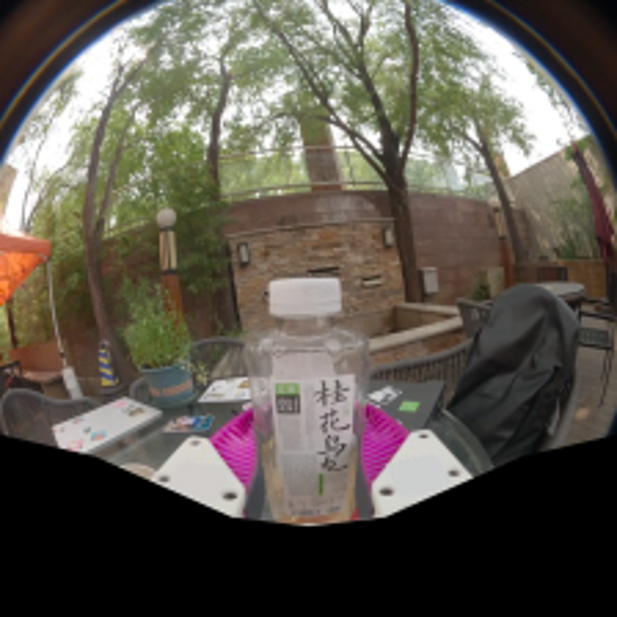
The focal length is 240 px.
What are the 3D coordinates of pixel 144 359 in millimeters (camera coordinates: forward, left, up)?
(467, 397, -125)

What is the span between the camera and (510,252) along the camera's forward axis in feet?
9.935

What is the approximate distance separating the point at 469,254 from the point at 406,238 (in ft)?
5.129

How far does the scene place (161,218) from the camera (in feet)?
7.042

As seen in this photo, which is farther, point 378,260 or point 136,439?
point 378,260

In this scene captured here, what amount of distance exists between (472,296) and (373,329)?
7.500 ft

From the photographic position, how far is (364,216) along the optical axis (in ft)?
11.708

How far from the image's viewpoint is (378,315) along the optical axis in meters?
3.594

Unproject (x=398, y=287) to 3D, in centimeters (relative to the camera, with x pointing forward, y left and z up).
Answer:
(362.3, -138.8, 30.5)

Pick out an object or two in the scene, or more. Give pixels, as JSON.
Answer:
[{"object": "table", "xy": [111, 422]}, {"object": "clear bottle", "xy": [307, 387]}, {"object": "dark bag", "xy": [519, 367]}]

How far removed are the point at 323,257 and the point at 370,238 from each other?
2.646 ft

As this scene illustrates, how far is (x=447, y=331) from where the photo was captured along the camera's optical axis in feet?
6.440

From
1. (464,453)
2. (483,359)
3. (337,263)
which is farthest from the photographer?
(337,263)

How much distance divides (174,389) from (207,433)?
173 millimetres

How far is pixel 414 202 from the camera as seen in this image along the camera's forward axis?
11.636ft

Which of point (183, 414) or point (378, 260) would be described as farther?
point (378, 260)

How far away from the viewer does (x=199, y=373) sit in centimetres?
54.2

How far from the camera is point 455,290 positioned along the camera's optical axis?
3831 millimetres
